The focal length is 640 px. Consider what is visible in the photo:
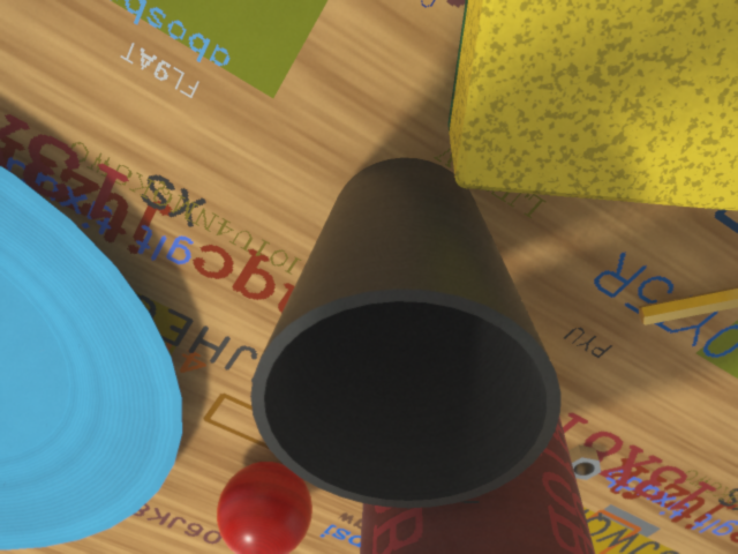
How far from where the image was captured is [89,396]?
0.26 m

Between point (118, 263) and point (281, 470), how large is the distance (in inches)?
4.26

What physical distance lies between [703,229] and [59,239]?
206 mm

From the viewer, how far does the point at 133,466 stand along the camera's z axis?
0.880 feet

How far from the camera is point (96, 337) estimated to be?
0.762 ft

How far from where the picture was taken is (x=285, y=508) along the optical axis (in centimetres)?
25.6

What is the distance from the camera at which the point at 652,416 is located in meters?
0.26

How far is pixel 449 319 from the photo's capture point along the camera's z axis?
0.662 feet

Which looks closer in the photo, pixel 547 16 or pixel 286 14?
pixel 547 16

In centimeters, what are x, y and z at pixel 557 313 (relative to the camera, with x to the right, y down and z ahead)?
(6.7, 1.3, 23.0)

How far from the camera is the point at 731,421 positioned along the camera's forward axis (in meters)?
0.26

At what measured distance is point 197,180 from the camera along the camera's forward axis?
20.6cm

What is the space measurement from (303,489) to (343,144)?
0.15 metres

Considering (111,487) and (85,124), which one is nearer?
(85,124)

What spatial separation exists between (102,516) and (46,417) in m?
0.05

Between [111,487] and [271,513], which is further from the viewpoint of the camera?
[111,487]

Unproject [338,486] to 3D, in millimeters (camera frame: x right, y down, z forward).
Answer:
(-8, 52, 161)
